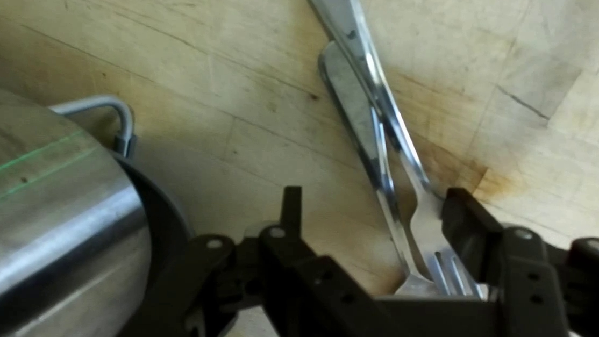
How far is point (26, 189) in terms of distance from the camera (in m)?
0.106

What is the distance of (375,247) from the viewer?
0.187 metres

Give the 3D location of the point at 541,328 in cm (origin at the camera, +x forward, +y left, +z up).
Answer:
(7.5, -4.6, -3.1)

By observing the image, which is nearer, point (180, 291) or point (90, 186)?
point (180, 291)

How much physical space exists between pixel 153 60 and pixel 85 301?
0.110 metres

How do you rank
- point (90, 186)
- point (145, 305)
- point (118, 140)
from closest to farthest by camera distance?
point (145, 305) < point (90, 186) < point (118, 140)

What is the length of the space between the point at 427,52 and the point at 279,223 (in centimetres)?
8.8

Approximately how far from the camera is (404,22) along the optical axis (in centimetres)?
15.1

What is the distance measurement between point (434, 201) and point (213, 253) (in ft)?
0.341

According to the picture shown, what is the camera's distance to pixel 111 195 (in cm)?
12.9

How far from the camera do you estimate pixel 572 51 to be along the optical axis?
0.141 meters

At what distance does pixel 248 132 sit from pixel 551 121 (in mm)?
124

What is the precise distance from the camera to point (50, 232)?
0.349 ft

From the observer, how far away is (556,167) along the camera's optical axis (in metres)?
0.156

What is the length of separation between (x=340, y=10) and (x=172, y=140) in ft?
0.328

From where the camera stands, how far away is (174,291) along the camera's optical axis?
9.5 cm

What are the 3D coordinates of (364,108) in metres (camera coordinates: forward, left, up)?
(0.165, -0.027, 0.025)

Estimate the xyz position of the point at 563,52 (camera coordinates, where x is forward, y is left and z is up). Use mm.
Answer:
(142, -95, 42)

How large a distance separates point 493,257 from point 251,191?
11.0 centimetres

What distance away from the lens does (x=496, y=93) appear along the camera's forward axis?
152 mm

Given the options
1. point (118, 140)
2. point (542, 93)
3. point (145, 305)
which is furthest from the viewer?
point (118, 140)

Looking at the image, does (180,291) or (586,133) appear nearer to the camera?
(180,291)
